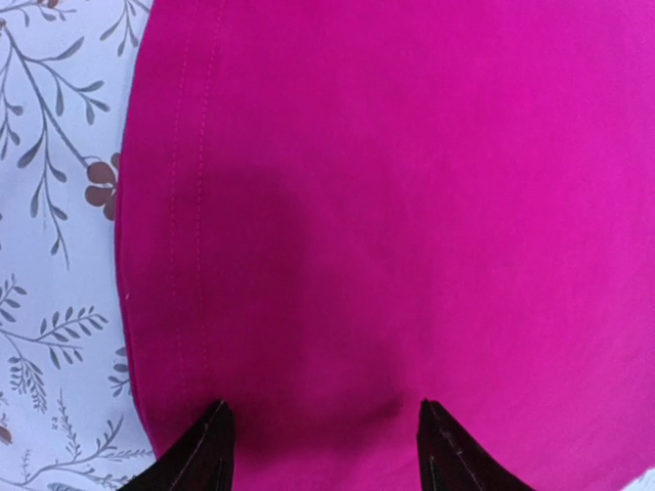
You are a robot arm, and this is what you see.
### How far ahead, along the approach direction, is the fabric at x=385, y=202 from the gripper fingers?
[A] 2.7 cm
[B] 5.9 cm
A

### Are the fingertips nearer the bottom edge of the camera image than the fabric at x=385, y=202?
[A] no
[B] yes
B

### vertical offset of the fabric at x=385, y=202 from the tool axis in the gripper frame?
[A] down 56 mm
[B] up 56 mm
B

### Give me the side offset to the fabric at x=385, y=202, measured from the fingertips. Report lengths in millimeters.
right 16 mm

